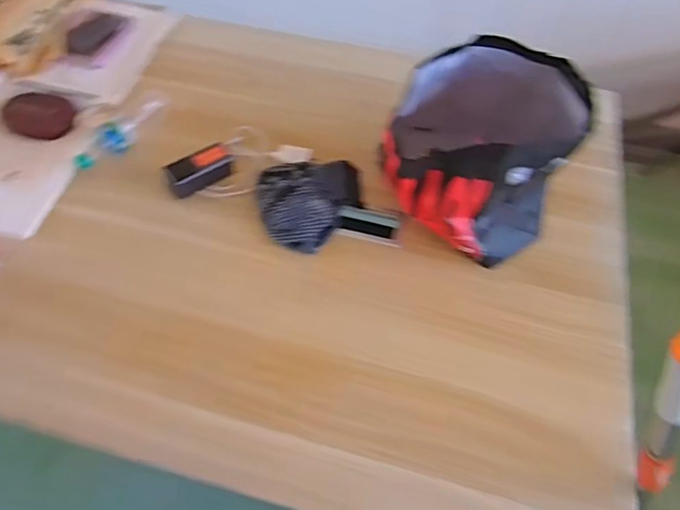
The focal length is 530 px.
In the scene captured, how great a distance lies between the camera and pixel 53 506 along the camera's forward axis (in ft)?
4.759

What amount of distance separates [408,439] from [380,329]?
0.653ft

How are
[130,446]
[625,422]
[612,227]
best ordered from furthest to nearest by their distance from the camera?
[612,227], [130,446], [625,422]

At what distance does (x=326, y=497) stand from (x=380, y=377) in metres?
0.227

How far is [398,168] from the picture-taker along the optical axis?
869 mm

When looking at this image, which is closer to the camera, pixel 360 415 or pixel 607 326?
pixel 607 326

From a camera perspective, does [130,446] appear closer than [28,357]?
No

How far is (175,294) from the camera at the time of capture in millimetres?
933

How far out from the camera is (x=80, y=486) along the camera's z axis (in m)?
1.455

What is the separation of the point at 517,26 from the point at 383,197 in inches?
51.42

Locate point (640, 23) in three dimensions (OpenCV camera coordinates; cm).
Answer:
(98.2, -76.2, 175.1)

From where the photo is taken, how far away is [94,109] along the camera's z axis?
1071mm

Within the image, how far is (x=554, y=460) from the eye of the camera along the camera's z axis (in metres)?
0.846

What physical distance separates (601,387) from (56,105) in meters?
1.129

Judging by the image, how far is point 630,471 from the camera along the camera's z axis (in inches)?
30.37

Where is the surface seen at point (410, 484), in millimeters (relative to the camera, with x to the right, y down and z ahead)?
(120, 394, 942)

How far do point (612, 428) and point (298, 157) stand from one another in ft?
2.264

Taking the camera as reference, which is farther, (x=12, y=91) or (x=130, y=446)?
(x=12, y=91)

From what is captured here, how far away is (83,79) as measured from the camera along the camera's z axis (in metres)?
1.133

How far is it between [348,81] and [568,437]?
2.398 feet

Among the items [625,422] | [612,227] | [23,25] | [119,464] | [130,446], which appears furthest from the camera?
[119,464]

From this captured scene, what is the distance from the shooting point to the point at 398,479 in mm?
949

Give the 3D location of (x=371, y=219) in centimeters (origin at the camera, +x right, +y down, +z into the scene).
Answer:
(5.8, -6.7, 98.8)
